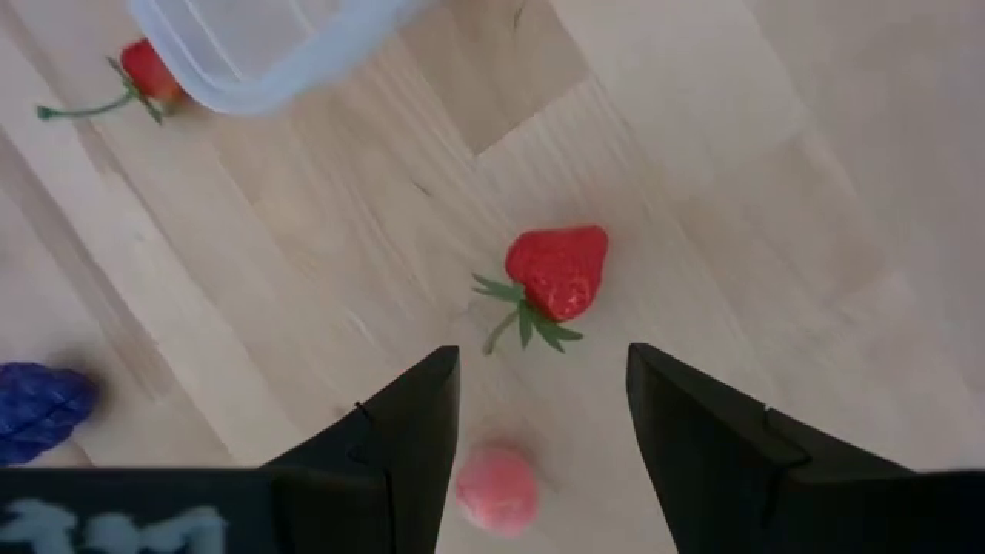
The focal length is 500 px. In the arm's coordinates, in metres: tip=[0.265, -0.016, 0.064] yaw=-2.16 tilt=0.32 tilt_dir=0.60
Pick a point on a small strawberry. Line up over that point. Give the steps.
Small strawberry: at (556, 259)
Spot straight below the gripper: (575, 304)
Offset right in the picture ~ -0.007 m
Offset up in the picture ~ 0.014 m
Picture right, in the arm's axes = (cos(yaw), sin(yaw)) = (cos(-2.16), sin(-2.16)) = (-0.556, -0.831)
Picture up, in the arm's axes = (-sin(yaw), cos(yaw)) = (0.831, -0.556)
Move = offset right * picture right + offset up * picture up = -0.007 * (-0.556, -0.831) + 0.014 * (0.831, -0.556) = (0.016, -0.002) m
Target = tip + move = (0.265, -0.016) + (0.016, -0.002) = (0.281, -0.018) m
Distance to move = sqrt(0.016**2 + (-0.002)**2) = 0.016 m
Already lined up (within 0.02 m)? 0.016 < 0.02, so yes
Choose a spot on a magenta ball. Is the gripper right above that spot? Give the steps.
Magenta ball: at (494, 482)
Spot straight below the gripper: (575, 304)
Offset right in the picture ~ -0.027 m
Offset up in the picture ~ -0.071 m
Picture right, in the arm's axes = (cos(yaw), sin(yaw)) = (cos(-2.16), sin(-2.16)) = (-0.556, -0.831)
Picture up, in the arm's axes = (-sin(yaw), cos(yaw)) = (0.831, -0.556)
Move = offset right * picture right + offset up * picture up = -0.027 * (-0.556, -0.831) + (-0.071) * (0.831, -0.556) = (-0.044, 0.062) m
Target = tip + move = (0.265, -0.016) + (-0.044, 0.062) = (0.221, 0.046) m
Distance to move = sqrt((-0.044)**2 + 0.062**2) = 0.076 m
Lined up (within 0.02 m)? 0.076 >= 0.02, so no
